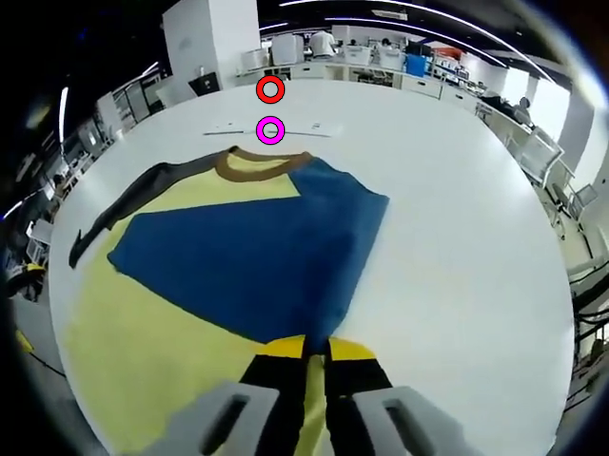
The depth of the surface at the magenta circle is 31 cm.
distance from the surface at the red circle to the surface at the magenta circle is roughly 47 cm
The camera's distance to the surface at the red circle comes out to 57 cm.
